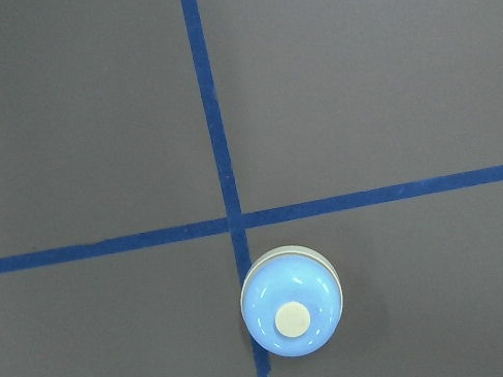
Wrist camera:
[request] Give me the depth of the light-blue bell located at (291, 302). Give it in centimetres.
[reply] Approx. 27.0 cm
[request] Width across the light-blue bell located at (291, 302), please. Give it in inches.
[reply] Approx. 2.4 in
